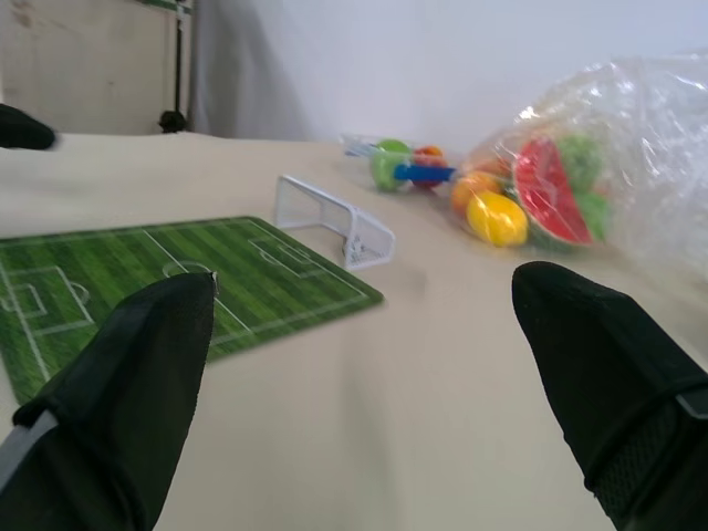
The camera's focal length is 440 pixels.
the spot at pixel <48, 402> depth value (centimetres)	6
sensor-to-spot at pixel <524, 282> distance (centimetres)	9
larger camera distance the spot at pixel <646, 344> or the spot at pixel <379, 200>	spot at pixel <379, 200>
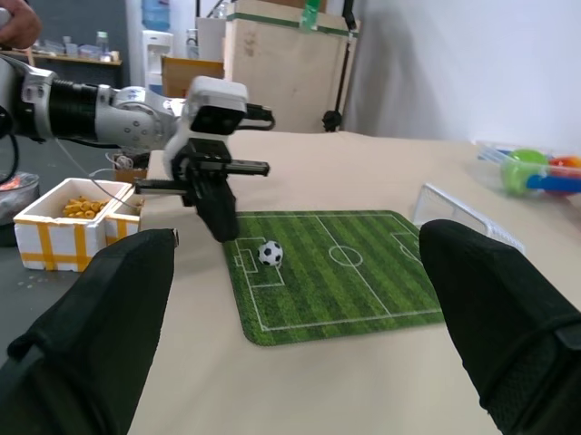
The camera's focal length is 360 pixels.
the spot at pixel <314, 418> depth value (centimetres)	19
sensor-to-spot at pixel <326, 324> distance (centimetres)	26
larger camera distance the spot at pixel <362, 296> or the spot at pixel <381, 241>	spot at pixel <381, 241>
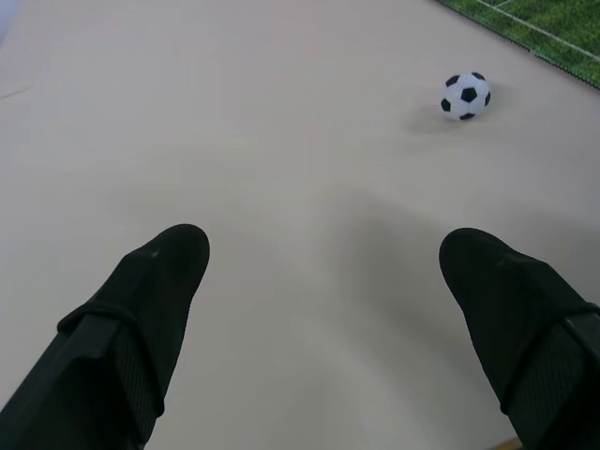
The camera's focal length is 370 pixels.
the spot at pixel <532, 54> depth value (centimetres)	18
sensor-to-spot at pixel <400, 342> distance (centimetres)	11
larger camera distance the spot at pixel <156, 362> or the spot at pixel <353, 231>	spot at pixel <353, 231>
